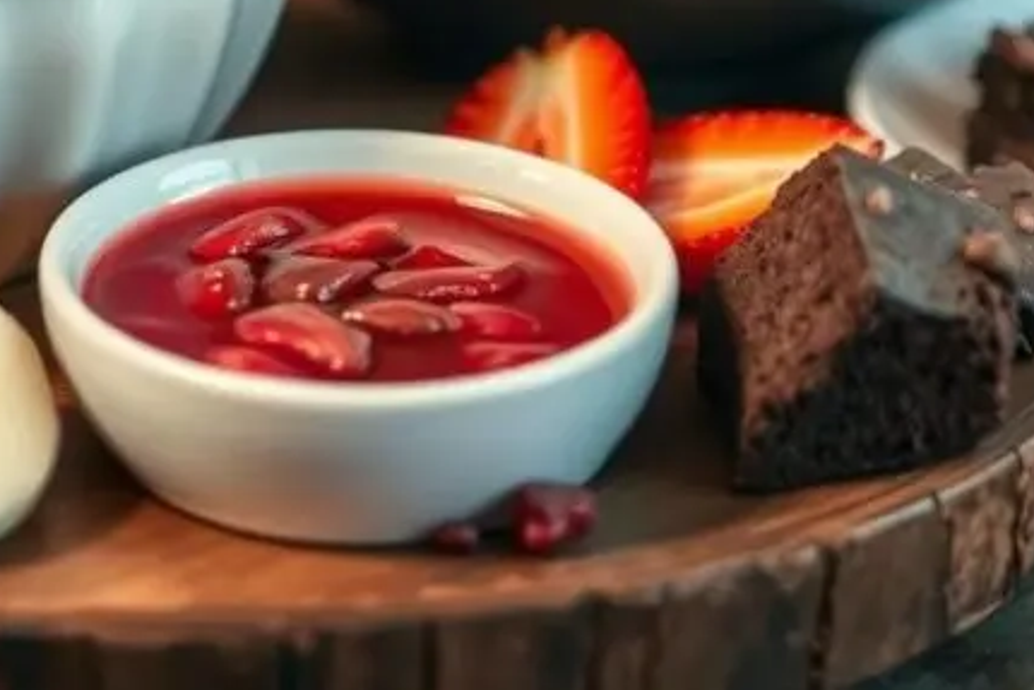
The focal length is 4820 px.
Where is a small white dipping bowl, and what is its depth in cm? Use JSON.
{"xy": [357, 421], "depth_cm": 67.4}
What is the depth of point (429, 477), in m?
0.68
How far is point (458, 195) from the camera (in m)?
0.74
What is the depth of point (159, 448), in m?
0.69
